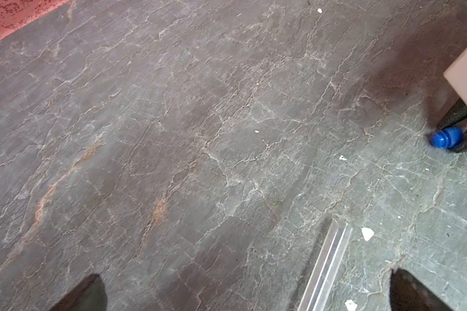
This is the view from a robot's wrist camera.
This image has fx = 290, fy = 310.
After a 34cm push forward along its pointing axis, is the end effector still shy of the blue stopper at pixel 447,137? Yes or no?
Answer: no
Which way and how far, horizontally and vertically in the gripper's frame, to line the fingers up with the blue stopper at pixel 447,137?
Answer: 16.4cm right, 2.8cm down.
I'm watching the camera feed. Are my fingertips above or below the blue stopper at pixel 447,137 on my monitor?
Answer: Below.
